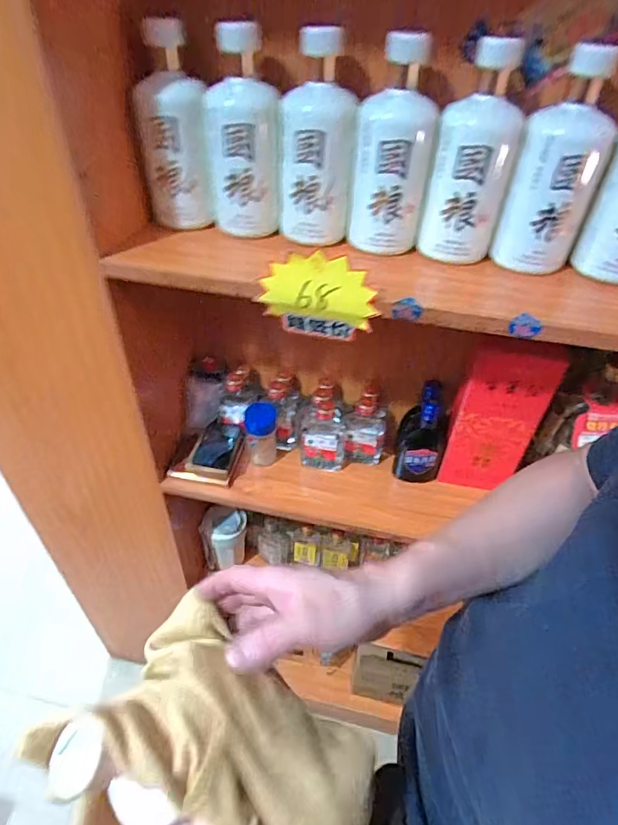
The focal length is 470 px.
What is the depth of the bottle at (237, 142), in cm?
51.1
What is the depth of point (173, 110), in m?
0.486
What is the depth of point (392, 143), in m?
0.458
